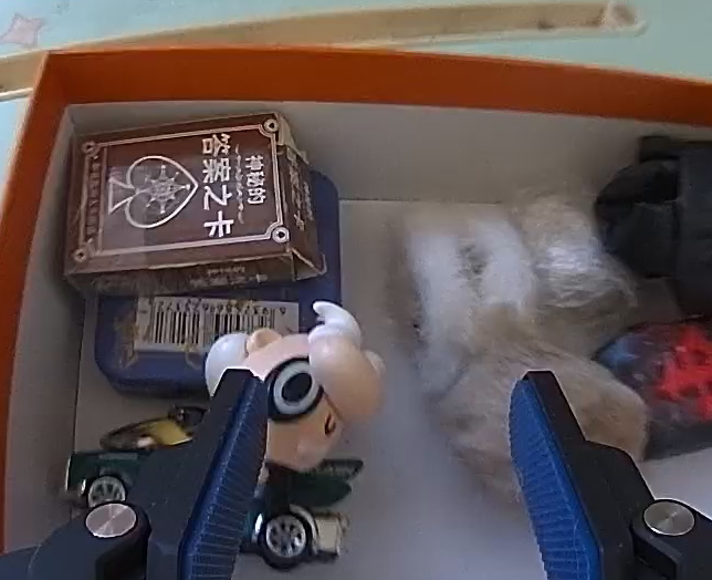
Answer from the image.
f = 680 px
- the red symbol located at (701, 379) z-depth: 170 millimeters
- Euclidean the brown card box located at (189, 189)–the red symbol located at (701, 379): 147 millimeters
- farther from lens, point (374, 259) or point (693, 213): point (374, 259)
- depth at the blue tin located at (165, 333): 173 millimeters
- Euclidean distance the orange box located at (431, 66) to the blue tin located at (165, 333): 98 millimeters
